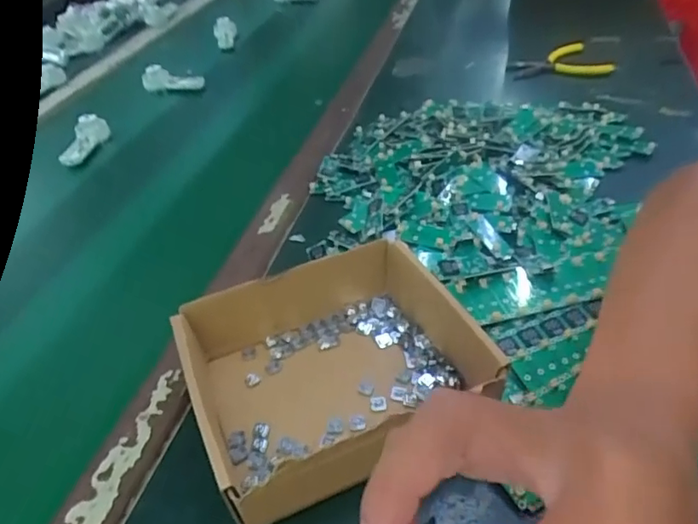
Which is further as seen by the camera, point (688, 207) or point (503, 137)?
point (503, 137)

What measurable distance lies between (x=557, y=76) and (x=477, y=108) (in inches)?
6.56

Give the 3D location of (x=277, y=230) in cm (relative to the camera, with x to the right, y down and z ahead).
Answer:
(-6.5, -2.9, 51.1)

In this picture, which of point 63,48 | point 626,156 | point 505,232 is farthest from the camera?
point 63,48

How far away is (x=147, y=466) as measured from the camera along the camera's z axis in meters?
0.338

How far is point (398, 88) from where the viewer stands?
74.9 centimetres

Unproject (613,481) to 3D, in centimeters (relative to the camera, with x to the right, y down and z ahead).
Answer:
(7.7, 6.4, 16.2)

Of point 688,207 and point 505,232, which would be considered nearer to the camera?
point 688,207

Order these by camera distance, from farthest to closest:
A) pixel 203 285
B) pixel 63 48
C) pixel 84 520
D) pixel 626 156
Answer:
1. pixel 63 48
2. pixel 203 285
3. pixel 626 156
4. pixel 84 520

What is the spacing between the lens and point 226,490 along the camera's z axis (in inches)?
10.56

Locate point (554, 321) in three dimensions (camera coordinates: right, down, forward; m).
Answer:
(0.143, 0.042, 0.388)

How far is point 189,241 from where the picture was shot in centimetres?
80.7

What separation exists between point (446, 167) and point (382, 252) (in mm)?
162

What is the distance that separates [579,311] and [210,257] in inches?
22.32

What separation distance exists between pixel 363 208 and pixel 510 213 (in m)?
0.130

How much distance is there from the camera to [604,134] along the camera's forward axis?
1.884ft

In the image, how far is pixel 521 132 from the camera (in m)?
0.585

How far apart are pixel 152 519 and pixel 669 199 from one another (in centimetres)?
36.9

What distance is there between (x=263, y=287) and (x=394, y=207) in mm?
160

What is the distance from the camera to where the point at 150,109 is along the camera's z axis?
2.623 ft

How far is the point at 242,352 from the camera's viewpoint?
393 millimetres

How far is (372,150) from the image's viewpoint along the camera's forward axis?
58.2 cm
